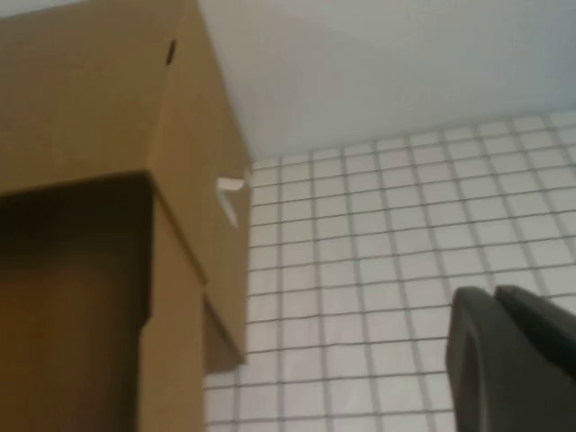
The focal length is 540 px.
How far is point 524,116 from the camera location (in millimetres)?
717

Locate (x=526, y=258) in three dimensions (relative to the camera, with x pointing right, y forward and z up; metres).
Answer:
(0.256, 0.572, -0.038)

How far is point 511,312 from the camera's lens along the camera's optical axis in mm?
101

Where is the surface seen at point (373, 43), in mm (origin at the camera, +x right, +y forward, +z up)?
(111, 656, 215)

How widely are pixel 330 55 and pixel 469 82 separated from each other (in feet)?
0.586

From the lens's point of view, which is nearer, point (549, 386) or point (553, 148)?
point (549, 386)

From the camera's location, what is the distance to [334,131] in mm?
748

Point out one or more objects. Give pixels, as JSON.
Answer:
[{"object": "box", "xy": [90, 176]}]

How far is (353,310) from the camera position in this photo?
1.907ft

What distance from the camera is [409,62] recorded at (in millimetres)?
672

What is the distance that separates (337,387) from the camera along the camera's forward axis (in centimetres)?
52.8

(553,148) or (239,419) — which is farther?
(553,148)

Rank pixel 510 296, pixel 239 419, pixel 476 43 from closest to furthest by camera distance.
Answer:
1. pixel 510 296
2. pixel 239 419
3. pixel 476 43

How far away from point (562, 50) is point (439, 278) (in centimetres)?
31.9

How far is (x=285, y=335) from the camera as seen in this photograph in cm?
58.0

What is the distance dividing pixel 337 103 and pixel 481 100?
0.182m

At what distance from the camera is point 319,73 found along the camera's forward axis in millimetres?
687
